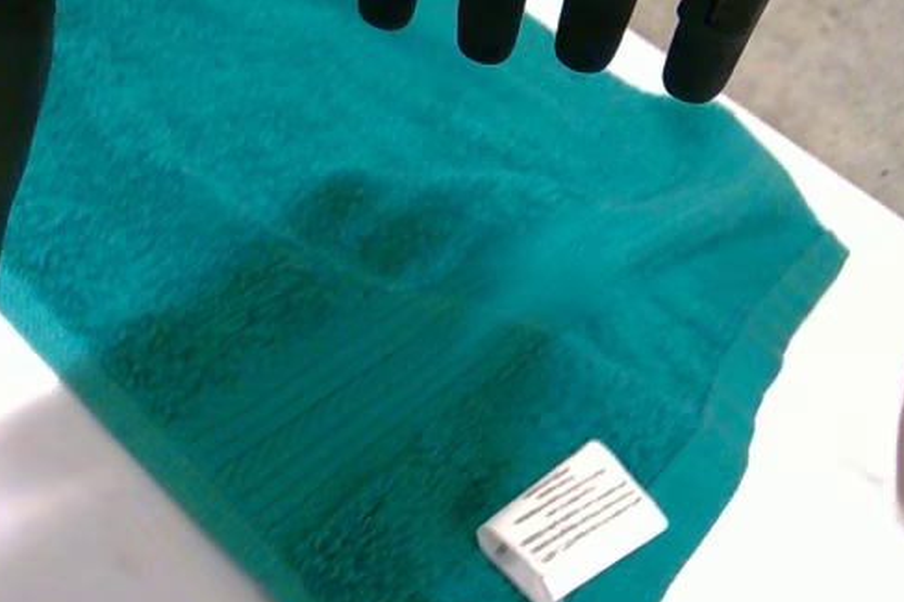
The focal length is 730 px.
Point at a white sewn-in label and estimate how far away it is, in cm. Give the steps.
Location: (571, 523)
Opposite edges: (535, 484), (603, 570)
Size in the image = sqrt((603 - 535)^2 + (570 - 484)^2) = 110 px
True size: about 2.3 cm
Depth = focal length * true size / size in the image = 730 * 2.3 / 110 = 15.3 cm
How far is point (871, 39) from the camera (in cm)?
51.1
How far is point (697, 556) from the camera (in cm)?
19.1
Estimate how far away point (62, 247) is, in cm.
17.2
